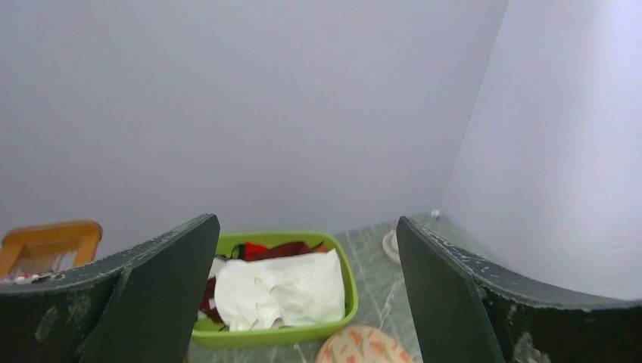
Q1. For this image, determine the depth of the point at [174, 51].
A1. 57.4 cm

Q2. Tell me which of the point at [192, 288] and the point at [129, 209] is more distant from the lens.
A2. The point at [129, 209]

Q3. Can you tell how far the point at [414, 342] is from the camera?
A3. 68.1 cm

